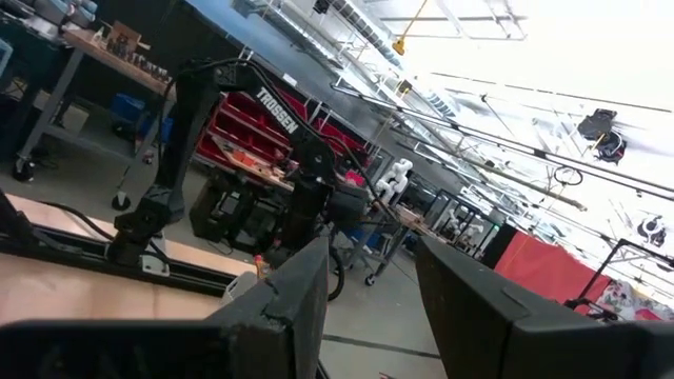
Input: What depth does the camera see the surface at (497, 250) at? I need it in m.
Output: around 4.79 m
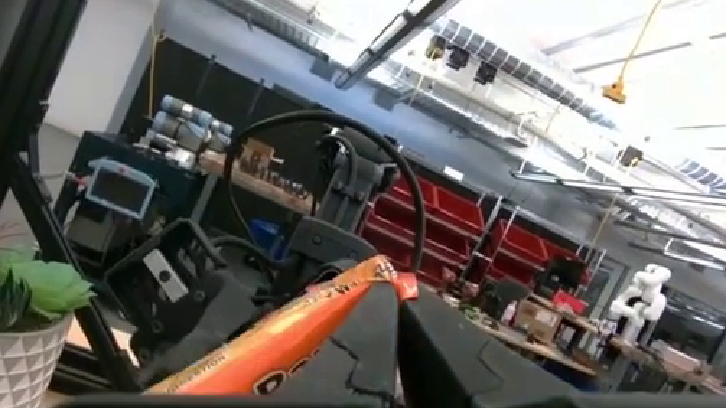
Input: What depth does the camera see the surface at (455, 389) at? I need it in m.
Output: around 0.06 m
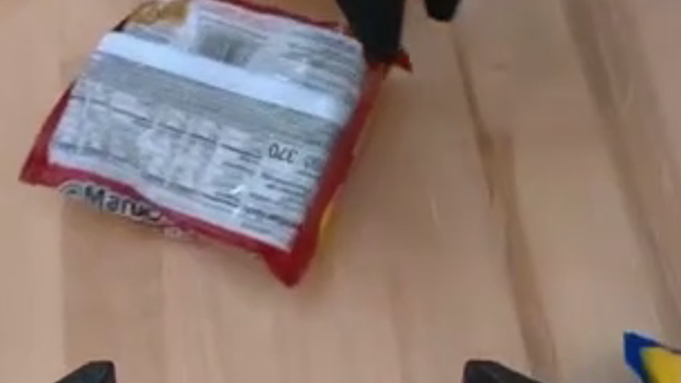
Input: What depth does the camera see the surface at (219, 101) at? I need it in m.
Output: around 0.30 m
